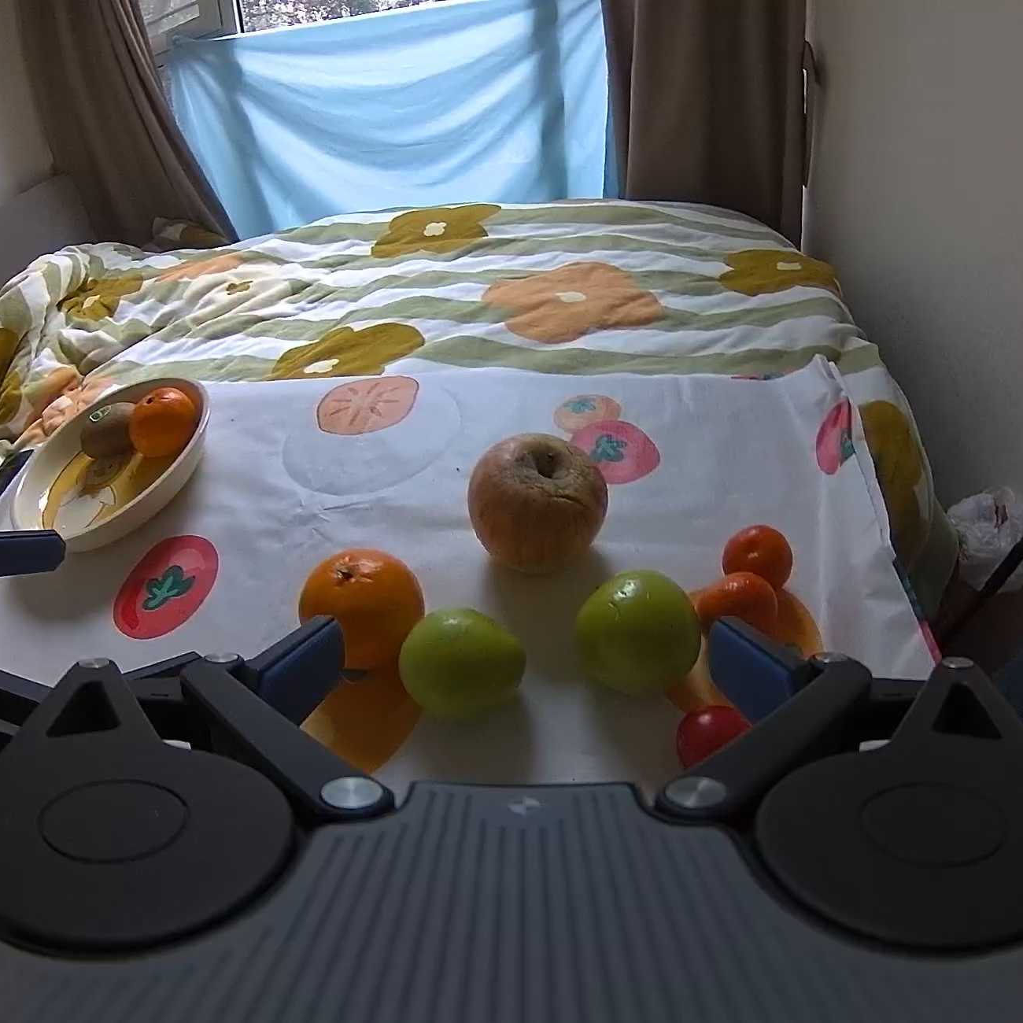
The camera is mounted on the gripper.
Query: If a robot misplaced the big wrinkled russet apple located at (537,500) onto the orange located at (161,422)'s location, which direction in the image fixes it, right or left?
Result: right
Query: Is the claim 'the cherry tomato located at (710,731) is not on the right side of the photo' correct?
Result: no
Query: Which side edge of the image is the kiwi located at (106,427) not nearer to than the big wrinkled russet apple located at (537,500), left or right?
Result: right
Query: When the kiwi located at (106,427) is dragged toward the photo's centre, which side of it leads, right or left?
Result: right
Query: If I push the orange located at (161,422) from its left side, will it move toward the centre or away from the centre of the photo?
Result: toward the centre
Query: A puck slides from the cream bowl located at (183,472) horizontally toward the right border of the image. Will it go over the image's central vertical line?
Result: yes
